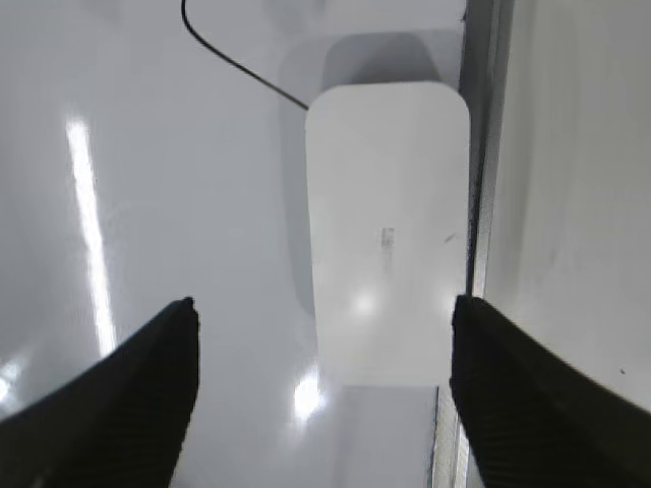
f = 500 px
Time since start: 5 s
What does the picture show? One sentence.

A white rectangular object with rounded corners and a thin dark cable near it lies on a shiny pale surface, with two dark gripper fingers at the bottom.

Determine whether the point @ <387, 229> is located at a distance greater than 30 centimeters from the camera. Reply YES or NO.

NO

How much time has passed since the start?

5 seconds have passed since the start.

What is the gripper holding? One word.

Nothing

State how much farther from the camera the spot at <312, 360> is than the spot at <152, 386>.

16.3 centimeters

